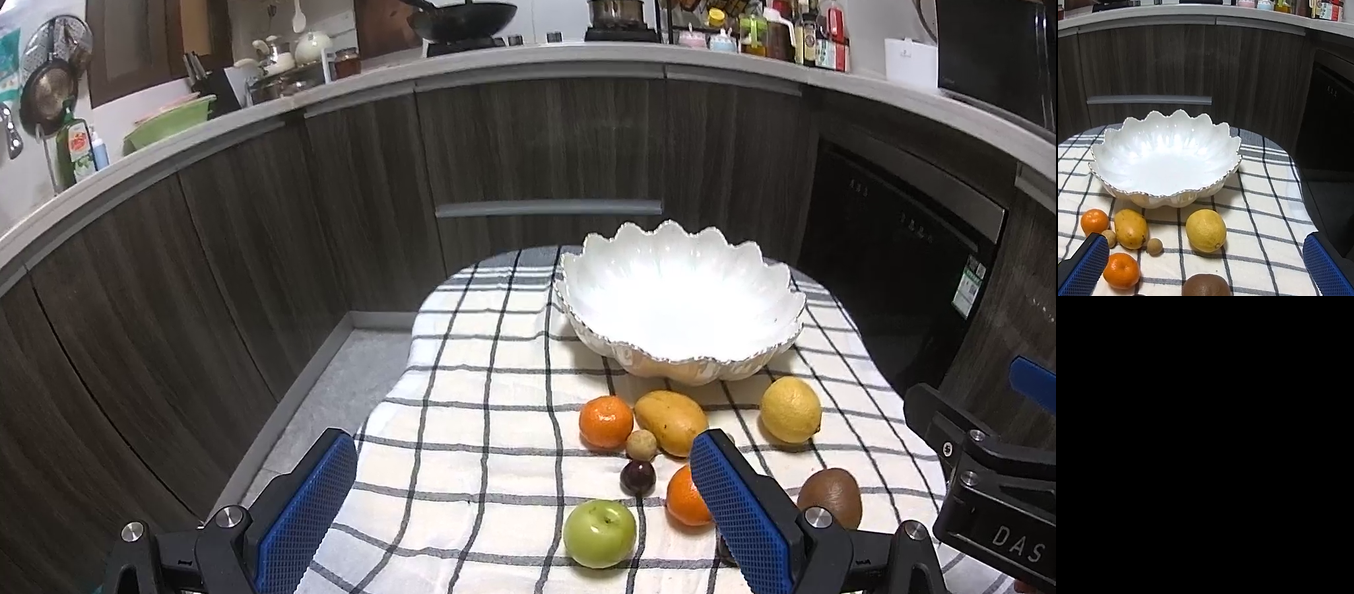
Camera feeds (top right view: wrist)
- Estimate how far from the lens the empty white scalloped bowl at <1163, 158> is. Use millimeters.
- About 494 millimeters
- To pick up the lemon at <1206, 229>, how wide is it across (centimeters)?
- About 5 centimeters
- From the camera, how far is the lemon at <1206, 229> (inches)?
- About 12 inches
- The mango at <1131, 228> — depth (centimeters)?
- About 31 centimeters
